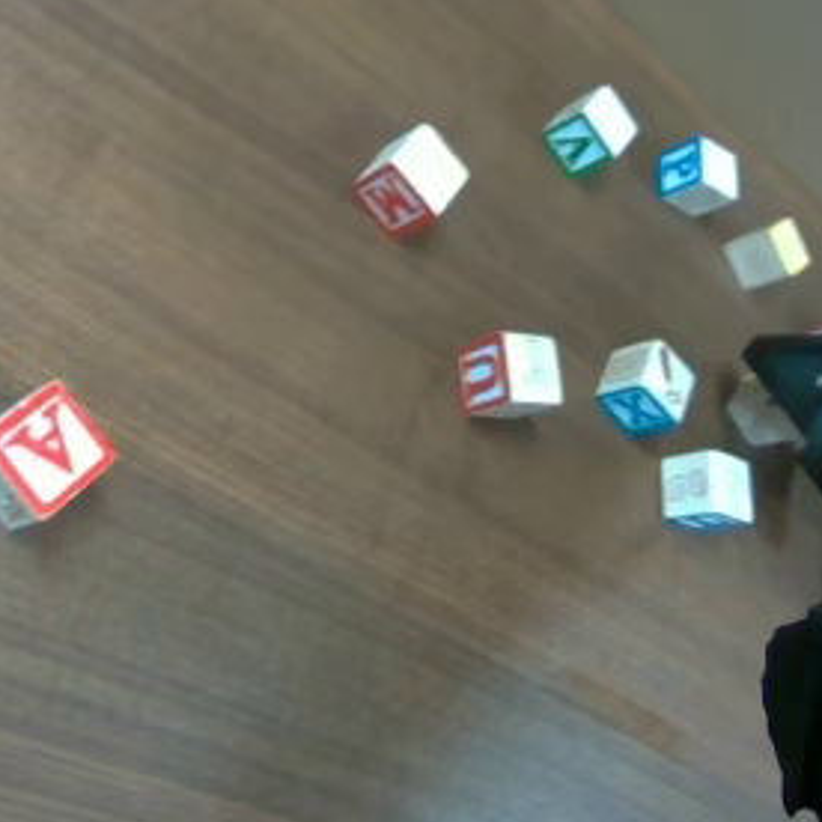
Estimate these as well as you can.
Question: Which direction in the image, down or up, should the red-faced cube at 40,454 be moved toward the white cube at 695,165?
[a] down
[b] up
Answer: b

Question: Relative to the white cube at 695,165, tell me if the red-faced cube at 40,454 is right or left in the image.
[a] left
[b] right
Answer: a

Question: Relative to where the white cube at 695,165 is, is the red-faced cube at 40,454 closer to the lens or farther from it?
[a] farther
[b] closer
Answer: b

Question: Does the white cube at 695,165 have a width smaller than 3cm?
[a] No
[b] Yes
Answer: a

